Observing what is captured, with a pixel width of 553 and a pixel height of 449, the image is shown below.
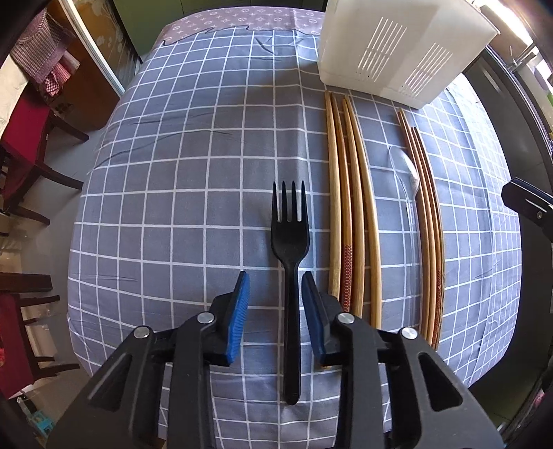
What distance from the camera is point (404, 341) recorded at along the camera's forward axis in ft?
0.19

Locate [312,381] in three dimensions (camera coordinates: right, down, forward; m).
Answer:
(0.029, 0.118, 0.129)

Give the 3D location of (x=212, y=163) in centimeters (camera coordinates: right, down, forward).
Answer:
(-4.7, -4.8, 15.4)

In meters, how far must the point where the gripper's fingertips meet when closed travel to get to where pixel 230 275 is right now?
0.03

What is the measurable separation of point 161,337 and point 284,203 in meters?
0.11

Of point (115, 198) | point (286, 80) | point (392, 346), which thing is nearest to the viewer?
point (392, 346)

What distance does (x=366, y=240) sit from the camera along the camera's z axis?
15.0cm

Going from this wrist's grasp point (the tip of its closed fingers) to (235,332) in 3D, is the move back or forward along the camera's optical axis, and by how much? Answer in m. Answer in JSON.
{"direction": "back", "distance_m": 0.055}

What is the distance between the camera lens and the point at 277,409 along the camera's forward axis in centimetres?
12.2

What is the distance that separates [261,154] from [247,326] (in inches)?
4.98

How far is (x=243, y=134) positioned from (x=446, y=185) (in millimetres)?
206

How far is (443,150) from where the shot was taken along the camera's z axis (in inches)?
6.82

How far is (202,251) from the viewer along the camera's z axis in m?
0.14

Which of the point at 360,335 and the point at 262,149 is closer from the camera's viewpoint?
the point at 360,335

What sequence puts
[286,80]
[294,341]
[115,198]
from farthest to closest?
[286,80], [115,198], [294,341]

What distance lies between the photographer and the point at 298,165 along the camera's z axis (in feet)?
0.51

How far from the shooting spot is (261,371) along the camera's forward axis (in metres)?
0.13

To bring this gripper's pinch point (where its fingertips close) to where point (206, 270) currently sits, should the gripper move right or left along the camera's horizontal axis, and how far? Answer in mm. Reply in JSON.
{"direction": "left", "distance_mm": 47}

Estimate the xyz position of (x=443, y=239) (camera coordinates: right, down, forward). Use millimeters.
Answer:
(156, 12, 151)

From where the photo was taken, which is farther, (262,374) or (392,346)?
(262,374)

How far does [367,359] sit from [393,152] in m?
0.18

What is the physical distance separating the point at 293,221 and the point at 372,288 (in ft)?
0.26

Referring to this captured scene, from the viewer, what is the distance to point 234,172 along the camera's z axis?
0.15 m

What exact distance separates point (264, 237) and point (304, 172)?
0.06 metres

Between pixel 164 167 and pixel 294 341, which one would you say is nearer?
pixel 294 341

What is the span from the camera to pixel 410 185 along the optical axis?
160 millimetres

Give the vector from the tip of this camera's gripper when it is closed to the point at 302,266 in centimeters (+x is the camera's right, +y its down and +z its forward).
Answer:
(1.9, -0.7, 1.3)
